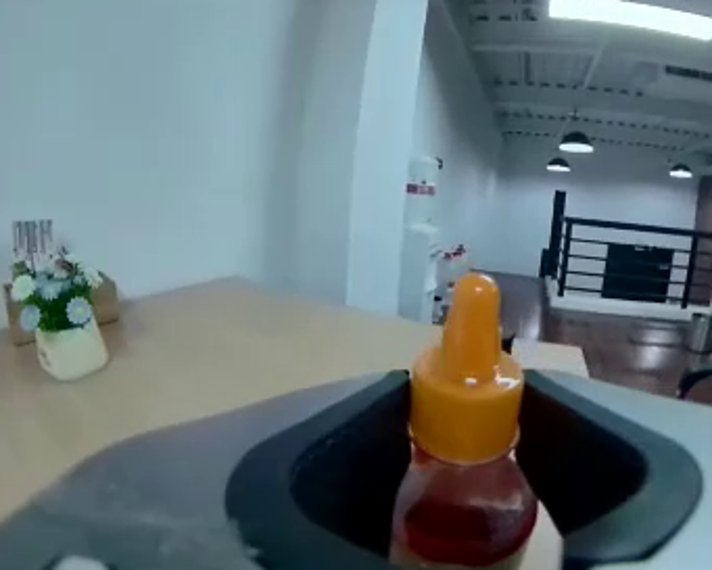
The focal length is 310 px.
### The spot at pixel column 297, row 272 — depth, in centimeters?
128.3

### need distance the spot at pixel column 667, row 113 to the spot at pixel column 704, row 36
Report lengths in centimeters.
252.4

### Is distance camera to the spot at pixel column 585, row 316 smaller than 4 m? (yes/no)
Yes.

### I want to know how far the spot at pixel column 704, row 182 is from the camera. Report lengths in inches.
98.1

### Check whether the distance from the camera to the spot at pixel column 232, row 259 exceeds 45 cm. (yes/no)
Yes.

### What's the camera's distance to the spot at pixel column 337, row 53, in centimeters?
100.3

